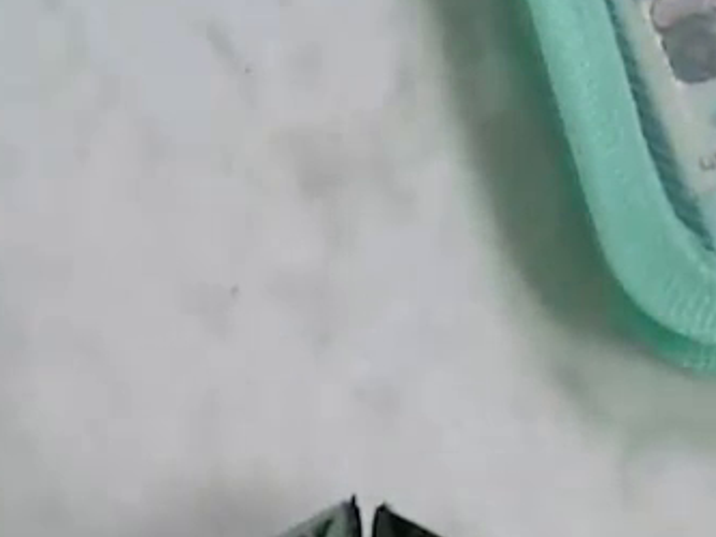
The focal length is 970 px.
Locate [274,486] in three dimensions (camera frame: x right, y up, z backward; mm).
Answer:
(-15, -38, -170)

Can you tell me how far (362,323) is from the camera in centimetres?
17.6

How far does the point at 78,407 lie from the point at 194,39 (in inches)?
2.90

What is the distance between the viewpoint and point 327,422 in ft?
0.564

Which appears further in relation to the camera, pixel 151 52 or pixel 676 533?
pixel 151 52

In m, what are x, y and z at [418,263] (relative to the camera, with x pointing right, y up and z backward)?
(0.011, 0.001, -0.178)

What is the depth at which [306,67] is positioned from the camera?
191 mm

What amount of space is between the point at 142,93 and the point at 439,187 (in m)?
0.060

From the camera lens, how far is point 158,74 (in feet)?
0.637

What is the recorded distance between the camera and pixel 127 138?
0.192m

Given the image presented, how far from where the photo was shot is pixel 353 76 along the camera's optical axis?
18.9 cm

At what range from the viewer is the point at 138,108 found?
7.59 inches

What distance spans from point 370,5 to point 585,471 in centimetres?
9.7

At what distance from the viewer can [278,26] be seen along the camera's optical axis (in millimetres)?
194

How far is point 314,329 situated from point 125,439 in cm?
3.9

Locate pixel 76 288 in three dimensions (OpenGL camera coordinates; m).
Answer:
(-0.052, -0.004, -0.185)

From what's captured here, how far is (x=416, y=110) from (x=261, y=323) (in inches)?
1.95

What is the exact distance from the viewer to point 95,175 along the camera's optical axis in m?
0.190
